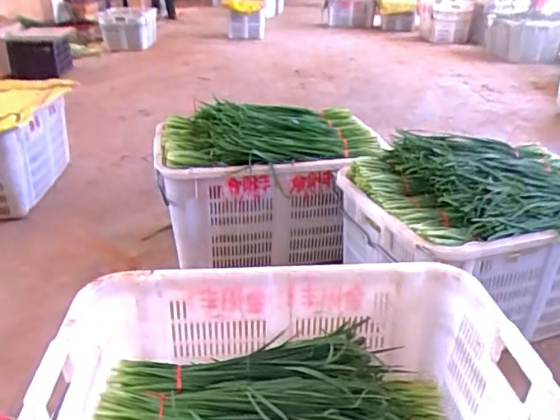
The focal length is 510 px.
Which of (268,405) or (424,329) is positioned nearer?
(268,405)

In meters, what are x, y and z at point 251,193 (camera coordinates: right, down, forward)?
(-0.081, -0.048, 1.456)

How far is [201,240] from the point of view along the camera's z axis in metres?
1.504

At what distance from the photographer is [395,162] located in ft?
4.367

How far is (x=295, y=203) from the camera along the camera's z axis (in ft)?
4.941

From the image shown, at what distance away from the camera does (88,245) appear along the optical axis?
1.798 metres

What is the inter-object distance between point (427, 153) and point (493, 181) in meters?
0.172

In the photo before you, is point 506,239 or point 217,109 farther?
point 217,109

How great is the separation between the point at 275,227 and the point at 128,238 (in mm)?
585

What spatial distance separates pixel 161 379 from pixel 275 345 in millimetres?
222

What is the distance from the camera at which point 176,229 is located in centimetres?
149.2

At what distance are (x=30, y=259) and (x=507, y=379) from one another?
1503mm

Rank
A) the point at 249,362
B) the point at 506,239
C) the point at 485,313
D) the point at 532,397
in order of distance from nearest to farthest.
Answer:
1. the point at 532,397
2. the point at 485,313
3. the point at 249,362
4. the point at 506,239

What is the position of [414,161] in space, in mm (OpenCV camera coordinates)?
(340, -124, 1293)

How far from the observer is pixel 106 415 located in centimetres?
82.1

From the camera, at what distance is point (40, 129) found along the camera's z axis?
212.8 centimetres

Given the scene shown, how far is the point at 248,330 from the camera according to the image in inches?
38.48

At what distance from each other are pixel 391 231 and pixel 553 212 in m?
0.371

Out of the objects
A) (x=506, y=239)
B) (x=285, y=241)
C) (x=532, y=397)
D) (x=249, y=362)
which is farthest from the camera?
(x=285, y=241)

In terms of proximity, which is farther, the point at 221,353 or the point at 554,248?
the point at 554,248

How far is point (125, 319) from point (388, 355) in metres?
0.511

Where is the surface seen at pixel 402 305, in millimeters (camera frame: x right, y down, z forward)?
(235, 184, 982)

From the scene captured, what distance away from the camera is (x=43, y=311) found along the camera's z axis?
4.877 feet
